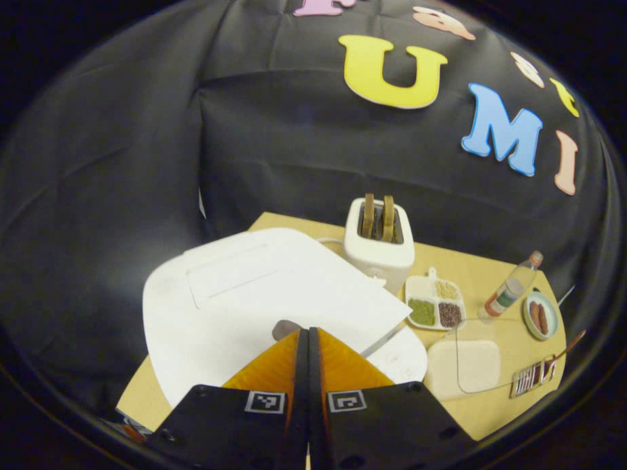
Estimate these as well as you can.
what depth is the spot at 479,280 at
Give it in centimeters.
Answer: 53.8 cm
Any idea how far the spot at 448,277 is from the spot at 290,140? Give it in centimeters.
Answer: 70.3 cm
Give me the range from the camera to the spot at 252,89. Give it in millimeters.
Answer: 549 mm
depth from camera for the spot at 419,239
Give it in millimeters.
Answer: 775 mm
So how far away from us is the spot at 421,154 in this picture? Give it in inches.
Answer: 23.4 in
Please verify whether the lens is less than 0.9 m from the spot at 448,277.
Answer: Yes
